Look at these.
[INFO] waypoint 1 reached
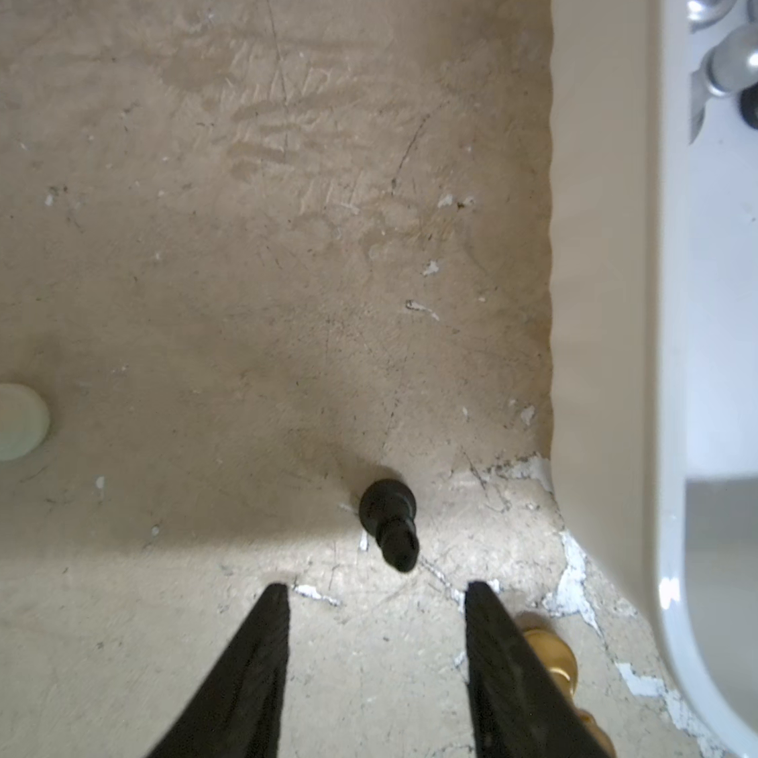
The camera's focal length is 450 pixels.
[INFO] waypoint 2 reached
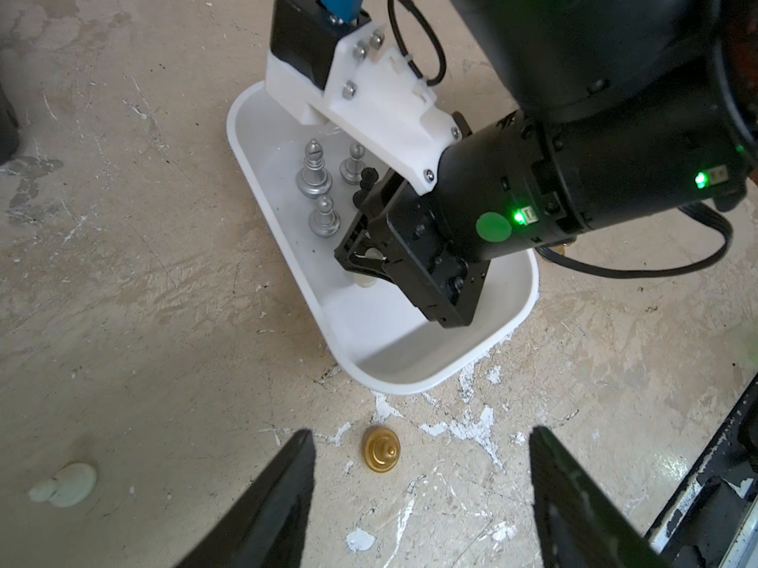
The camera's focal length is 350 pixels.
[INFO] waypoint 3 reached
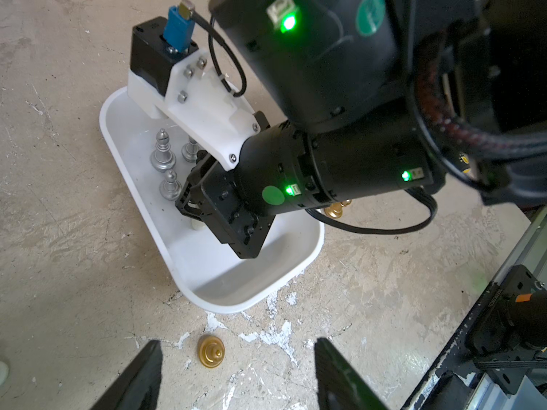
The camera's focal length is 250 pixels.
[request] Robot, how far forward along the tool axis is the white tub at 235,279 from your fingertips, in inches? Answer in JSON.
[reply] {"value_in": 5.9}
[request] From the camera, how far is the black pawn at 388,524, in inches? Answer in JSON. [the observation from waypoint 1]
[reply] {"value_in": 4.8}
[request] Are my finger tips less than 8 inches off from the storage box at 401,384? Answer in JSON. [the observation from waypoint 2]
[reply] {"value": true}
